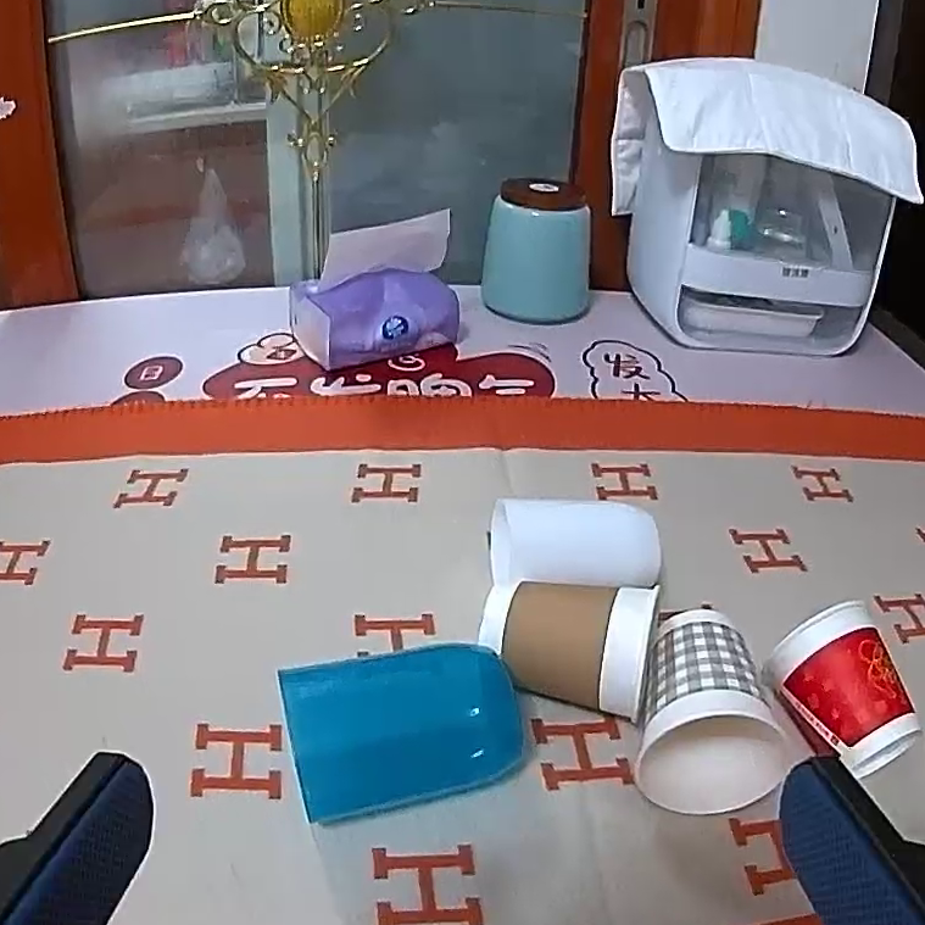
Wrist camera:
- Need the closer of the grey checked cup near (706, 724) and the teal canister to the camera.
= grey checked cup
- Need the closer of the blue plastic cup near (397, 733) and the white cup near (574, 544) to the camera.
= blue plastic cup
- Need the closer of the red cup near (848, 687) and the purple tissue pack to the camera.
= red cup
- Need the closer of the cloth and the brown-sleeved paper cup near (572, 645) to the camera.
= brown-sleeved paper cup
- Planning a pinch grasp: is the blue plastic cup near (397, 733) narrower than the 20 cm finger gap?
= Yep.
